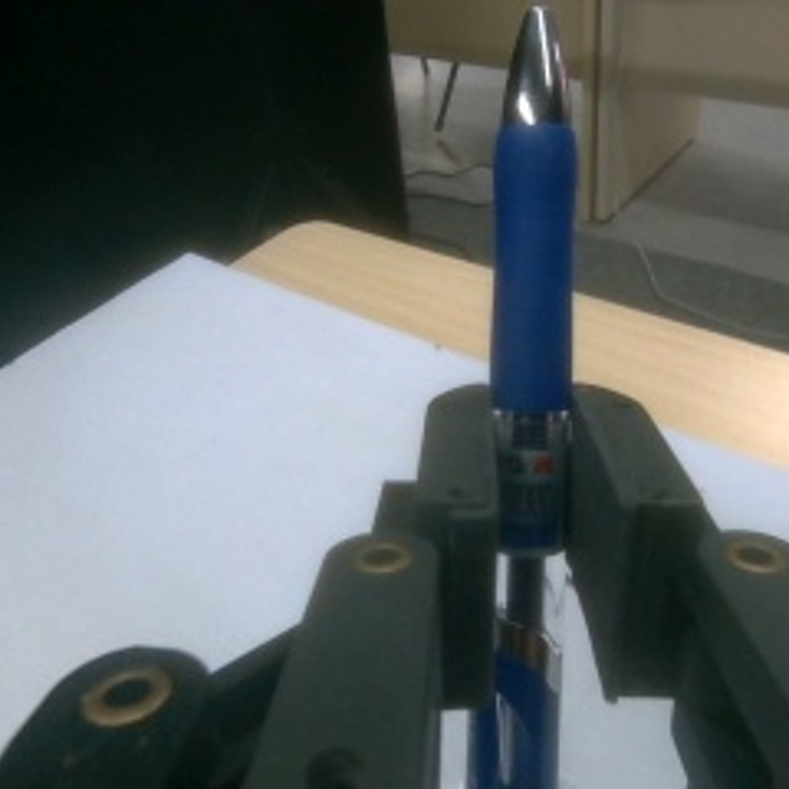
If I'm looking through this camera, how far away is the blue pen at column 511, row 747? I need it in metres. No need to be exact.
Approximately 0.09 m.
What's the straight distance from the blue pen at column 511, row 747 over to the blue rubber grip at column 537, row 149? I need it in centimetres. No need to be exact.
Estimated: 7 cm.
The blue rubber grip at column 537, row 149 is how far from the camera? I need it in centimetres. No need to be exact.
Around 9 cm.
